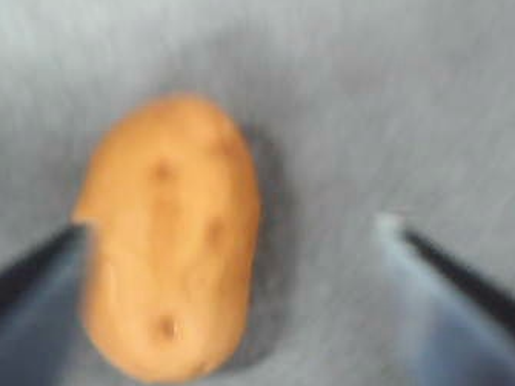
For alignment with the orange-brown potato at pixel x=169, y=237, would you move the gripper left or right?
Left for the orange-brown potato at pixel x=169, y=237.
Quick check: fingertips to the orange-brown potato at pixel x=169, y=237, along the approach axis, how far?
Around 64 millimeters to go.
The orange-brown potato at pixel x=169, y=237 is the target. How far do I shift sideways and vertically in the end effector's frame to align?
The gripper should go 23 millimeters left and 40 millimeters down.
